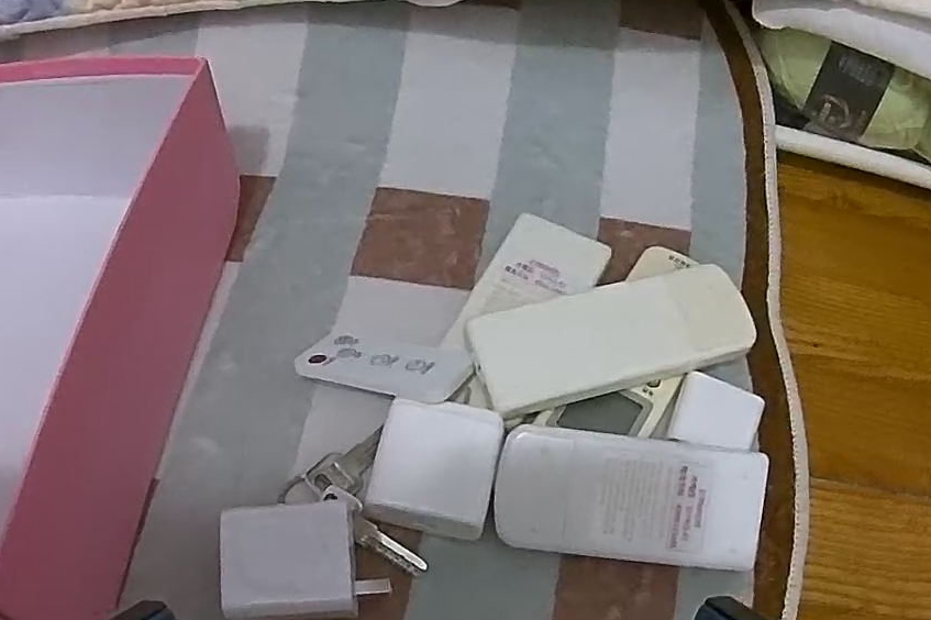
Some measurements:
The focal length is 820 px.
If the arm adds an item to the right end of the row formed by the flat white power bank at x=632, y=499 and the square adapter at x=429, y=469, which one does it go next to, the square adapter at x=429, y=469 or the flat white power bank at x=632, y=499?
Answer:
The flat white power bank
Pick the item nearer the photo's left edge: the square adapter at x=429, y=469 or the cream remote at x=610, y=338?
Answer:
The square adapter
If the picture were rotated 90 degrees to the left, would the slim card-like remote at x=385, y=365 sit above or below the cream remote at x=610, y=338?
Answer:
Below
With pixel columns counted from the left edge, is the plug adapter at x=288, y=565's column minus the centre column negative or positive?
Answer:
Negative
